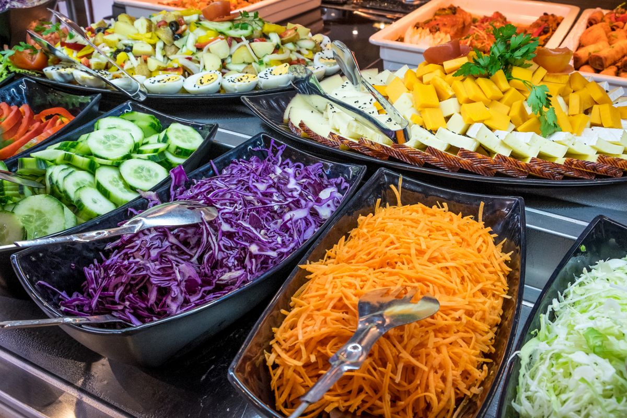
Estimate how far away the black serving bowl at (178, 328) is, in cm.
51.0
